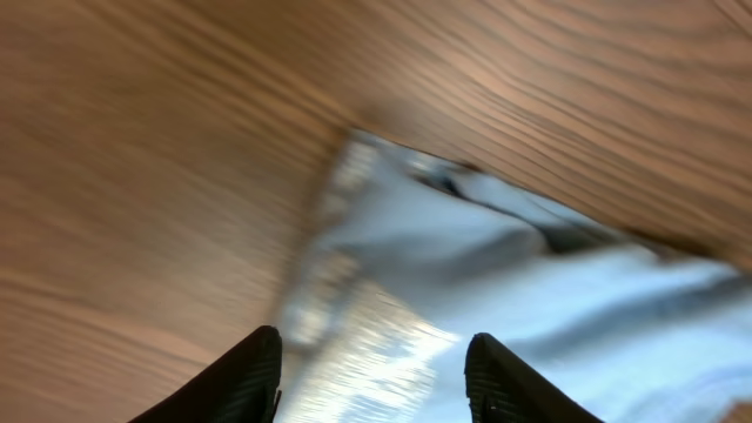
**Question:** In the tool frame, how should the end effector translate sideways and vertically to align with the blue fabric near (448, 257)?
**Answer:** Right by 4 centimetres, then down by 4 centimetres

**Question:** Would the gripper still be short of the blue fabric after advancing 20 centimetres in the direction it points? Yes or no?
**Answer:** No

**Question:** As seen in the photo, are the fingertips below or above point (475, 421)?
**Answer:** Above

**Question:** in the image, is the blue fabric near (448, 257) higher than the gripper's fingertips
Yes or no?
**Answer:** Yes

